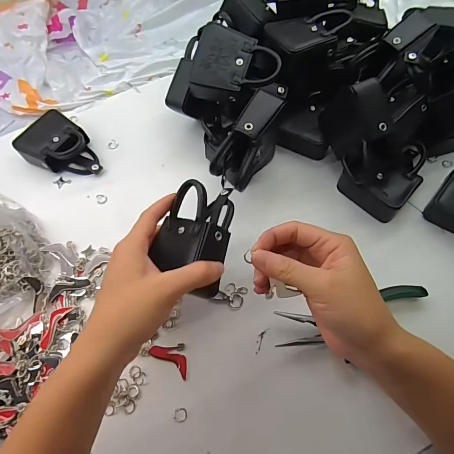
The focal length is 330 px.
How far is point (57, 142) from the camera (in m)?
0.419
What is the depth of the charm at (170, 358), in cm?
32.9
